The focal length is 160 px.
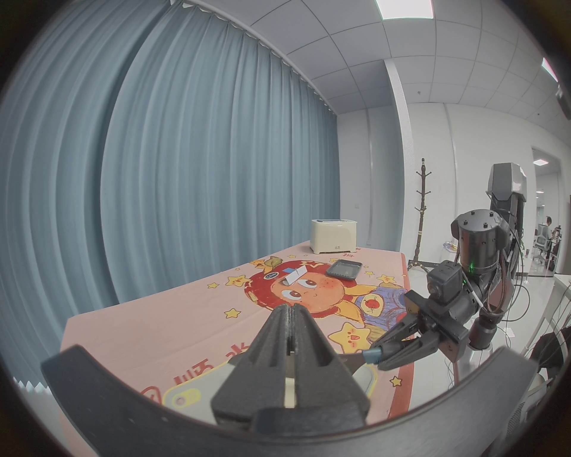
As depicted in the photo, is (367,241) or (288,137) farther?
(367,241)

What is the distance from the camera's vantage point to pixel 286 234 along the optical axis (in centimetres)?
167.8

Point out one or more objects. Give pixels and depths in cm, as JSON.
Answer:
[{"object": "cream toaster", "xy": [334, 235], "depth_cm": 73.4}]

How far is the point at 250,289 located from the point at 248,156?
1093 mm

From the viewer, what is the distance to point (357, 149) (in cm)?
257.6

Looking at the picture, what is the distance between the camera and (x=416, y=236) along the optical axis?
6.443 feet

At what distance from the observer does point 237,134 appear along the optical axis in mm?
1081

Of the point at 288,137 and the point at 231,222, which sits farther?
the point at 288,137

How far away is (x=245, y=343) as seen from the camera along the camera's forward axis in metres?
0.24

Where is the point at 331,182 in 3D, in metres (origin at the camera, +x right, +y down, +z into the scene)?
(0.781, -0.766, 2.513)

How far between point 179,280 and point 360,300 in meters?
1.00

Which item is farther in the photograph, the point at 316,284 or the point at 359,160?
the point at 359,160

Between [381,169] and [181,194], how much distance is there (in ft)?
9.66

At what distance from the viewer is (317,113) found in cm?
205.4

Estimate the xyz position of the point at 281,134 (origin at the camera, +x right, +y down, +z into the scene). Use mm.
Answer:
(-37, -967, 1467)

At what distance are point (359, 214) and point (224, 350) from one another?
2.98 metres

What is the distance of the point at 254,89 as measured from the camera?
1120 millimetres

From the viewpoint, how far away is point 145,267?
2.156ft
